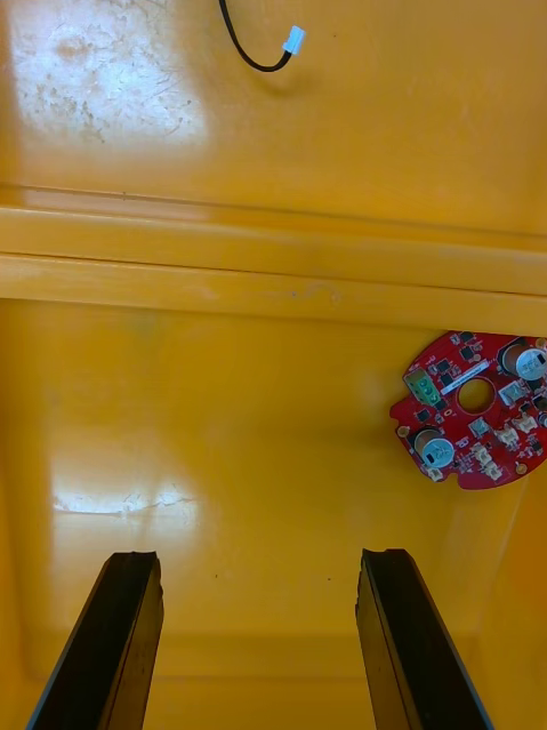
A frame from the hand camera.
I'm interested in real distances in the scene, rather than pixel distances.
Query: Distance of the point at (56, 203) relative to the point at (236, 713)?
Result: 0.328 m
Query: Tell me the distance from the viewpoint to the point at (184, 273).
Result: 0.150 m
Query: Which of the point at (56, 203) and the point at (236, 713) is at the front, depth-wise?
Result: the point at (56, 203)
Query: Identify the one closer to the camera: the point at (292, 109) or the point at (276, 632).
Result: the point at (292, 109)
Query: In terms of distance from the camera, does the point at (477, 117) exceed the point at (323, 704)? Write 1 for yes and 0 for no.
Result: 0
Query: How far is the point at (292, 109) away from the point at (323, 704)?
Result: 0.362 m
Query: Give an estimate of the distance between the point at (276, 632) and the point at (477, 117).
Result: 0.315 m
